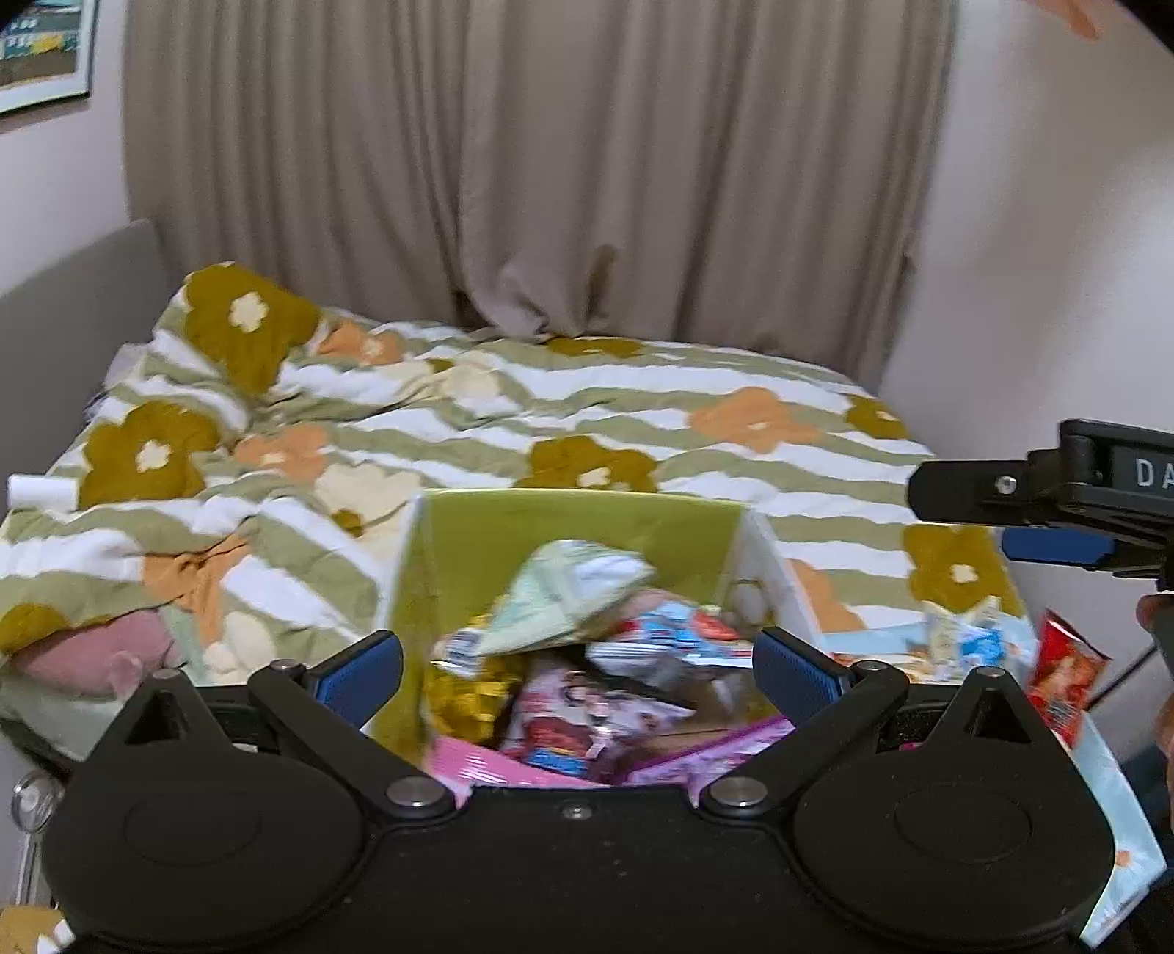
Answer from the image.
Prompt: Figure out whether the pale green packet or the green-and-white striped duvet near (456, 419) is nearer the camera. Format: JSON
Response: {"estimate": "pale green packet"}

Prompt: Can you estimate how wide the pale green packet actually is? Use mm. Format: JSON
Response: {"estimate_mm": 65}

Prompt: Sanity check: how long is the pale green packet really? Use mm. Format: JSON
Response: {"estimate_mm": 102}

Prompt: Measure the straight-line distance from the pale green packet near (566, 599) to the green-and-white striped duvet. Use mm. Format: JSON
Response: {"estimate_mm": 738}

